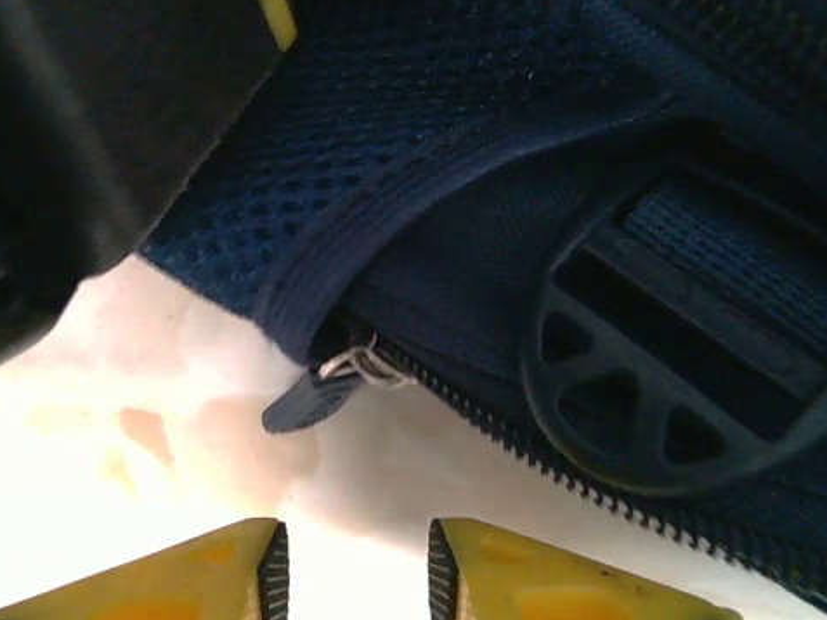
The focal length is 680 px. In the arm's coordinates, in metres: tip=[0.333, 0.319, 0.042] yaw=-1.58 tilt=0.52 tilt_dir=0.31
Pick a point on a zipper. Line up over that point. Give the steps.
Zipper: at (529, 426)
Spot straight below the gripper: (389, 494)
Offset right in the picture ~ 0.022 m
Offset up in the picture ~ 0.019 m
Picture right, in the arm's axes = (cos(yaw), sin(yaw)) = (cos(-1.58), sin(-1.58)) = (-0.009, -1.000)
Picture up, in the arm's axes = (-sin(yaw), cos(yaw)) = (1.000, -0.009)
Move = offset right * picture right + offset up * picture up = 0.022 * (-0.009, -1.000) + 0.019 * (1.000, -0.009) = (0.019, -0.022) m
Target = tip + move = (0.333, 0.319) + (0.019, -0.022) = (0.352, 0.297) m
Distance to move = sqrt(0.019**2 + (-0.022)**2) = 0.029 m
Lined up before the move (within 0.02 m)? 0.029 >= 0.02, so no
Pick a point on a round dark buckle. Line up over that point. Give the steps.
Round dark buckle: at (668, 374)
Spot straight below the gripper: (389, 494)
Offset right in the picture ~ 0.036 m
Offset up in the picture ~ 0.026 m
Picture right, in the arm's axes = (cos(yaw), sin(yaw)) = (cos(-1.58), sin(-1.58)) = (-0.009, -1.000)
Picture up, in the arm's axes = (-sin(yaw), cos(yaw)) = (1.000, -0.009)
Move = offset right * picture right + offset up * picture up = 0.036 * (-0.009, -1.000) + 0.026 * (1.000, -0.009) = (0.026, -0.036) m
Target = tip + move = (0.333, 0.319) + (0.026, -0.036) = (0.359, 0.283) m
Distance to move = sqrt(0.026**2 + (-0.036)**2) = 0.044 m
Lined up before the move (within 0.02 m)? 0.044 >= 0.02, so no
